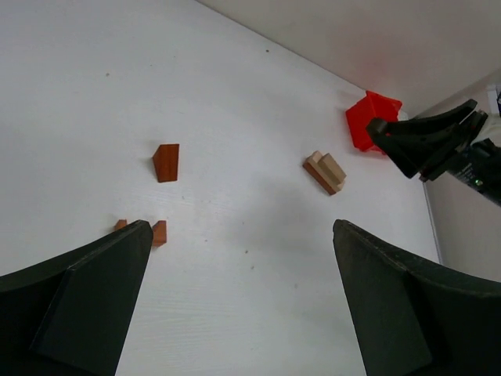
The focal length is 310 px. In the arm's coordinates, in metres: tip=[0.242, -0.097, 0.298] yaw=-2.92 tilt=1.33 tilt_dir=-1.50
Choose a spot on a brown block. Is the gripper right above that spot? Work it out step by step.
Brown block: pixel (166, 158)
Going straight down, the gripper lands at: (129, 284)
Error right in the picture ~ 0.020 m
Error up in the picture ~ 0.170 m
Picture right, in the arm's axes = (cos(yaw), sin(yaw)) = (cos(-2.92), sin(-2.92)) = (-0.976, -0.220)
Picture up, in the arm's axes = (-sin(yaw), cos(yaw)) = (0.220, -0.976)
Move = error right * picture right + error up * picture up = 0.020 * (-0.976, -0.220) + 0.170 * (0.220, -0.976) = (0.018, -0.170) m
New position = tip + move = (0.242, -0.097) + (0.018, -0.170) = (0.260, -0.267) m
Distance to move = sqrt(0.018**2 + (-0.170)**2) = 0.171 m
Lined up (within 0.02 m)? 0.171 >= 0.02, so no
